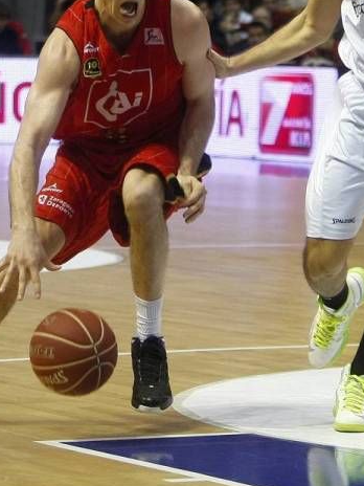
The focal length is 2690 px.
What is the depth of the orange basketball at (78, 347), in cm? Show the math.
Edges: (28, 352), (118, 352)
True size ~ 29.7 cm
Size in pixels = 118 - 28 = 90 px
Depth = focal length * true size / size in pixels = 2690 * 29.7 / 90 = 887.7 cm
